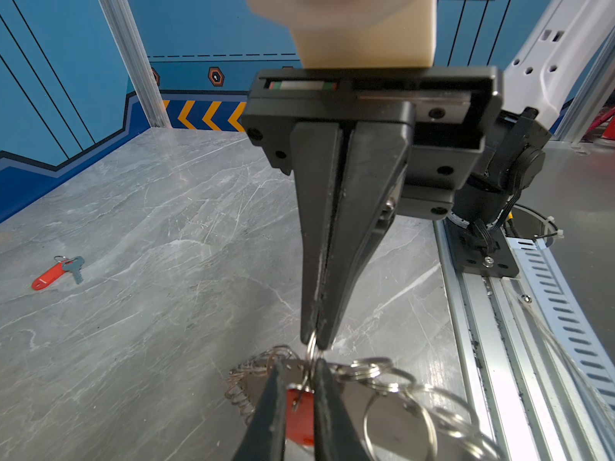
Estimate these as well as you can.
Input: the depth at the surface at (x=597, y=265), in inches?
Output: 13.0 inches
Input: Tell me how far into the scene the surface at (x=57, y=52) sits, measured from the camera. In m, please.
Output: 0.508 meters
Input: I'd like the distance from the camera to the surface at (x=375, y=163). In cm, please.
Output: 9.2 centimeters
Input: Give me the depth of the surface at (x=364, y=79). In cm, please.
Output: 10.3 centimeters
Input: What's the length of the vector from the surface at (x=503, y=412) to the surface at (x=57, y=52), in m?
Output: 0.883 meters
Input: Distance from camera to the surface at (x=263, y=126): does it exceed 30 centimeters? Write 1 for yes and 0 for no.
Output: 0
